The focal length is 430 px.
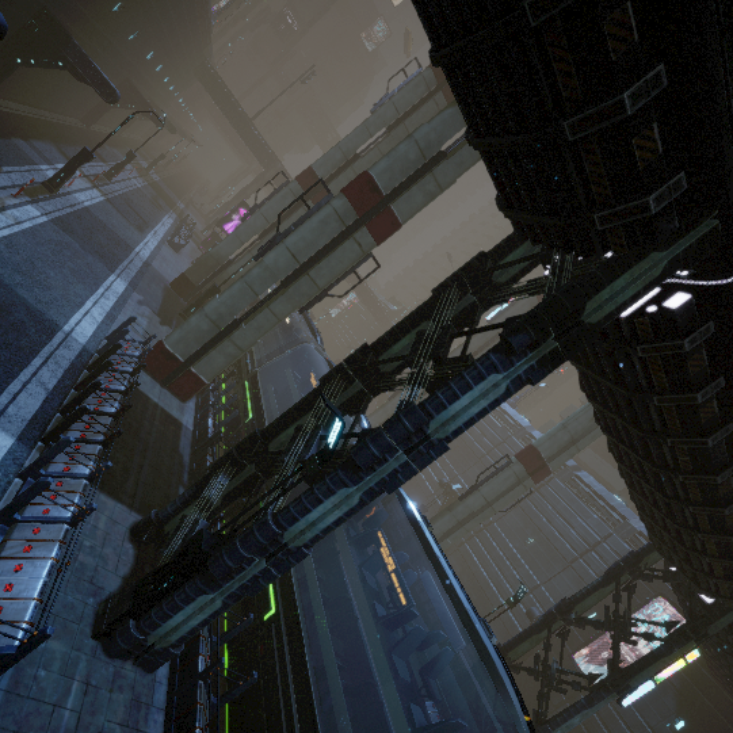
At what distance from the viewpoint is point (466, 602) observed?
327 inches

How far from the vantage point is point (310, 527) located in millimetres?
7118

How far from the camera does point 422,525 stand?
396 inches

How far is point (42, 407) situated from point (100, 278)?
9230 mm

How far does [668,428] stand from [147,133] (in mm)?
69684

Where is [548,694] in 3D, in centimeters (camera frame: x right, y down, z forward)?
(645, 1171, 1517)

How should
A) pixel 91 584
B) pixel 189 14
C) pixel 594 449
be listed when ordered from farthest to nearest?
pixel 594 449
pixel 189 14
pixel 91 584

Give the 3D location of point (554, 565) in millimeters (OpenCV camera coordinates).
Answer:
(13072, 13934, 30036)

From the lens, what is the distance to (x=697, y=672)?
73.6 feet

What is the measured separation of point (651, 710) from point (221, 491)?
89.7 ft

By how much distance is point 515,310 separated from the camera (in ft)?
102

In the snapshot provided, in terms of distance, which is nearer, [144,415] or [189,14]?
[144,415]

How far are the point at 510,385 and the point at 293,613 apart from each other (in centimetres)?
656

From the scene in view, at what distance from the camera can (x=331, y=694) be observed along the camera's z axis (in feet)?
24.7

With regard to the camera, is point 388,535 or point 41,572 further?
point 388,535

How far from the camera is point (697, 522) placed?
10887mm

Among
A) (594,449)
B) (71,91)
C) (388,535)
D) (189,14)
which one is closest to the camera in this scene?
(388,535)

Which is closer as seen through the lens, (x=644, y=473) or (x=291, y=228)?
(x=644, y=473)

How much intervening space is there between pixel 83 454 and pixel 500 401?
7710 millimetres

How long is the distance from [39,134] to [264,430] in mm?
24283

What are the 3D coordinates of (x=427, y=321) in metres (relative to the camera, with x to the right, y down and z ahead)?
(1.25, -0.90, 9.10)

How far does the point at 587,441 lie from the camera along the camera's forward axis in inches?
899

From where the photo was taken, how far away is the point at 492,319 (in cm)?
3131
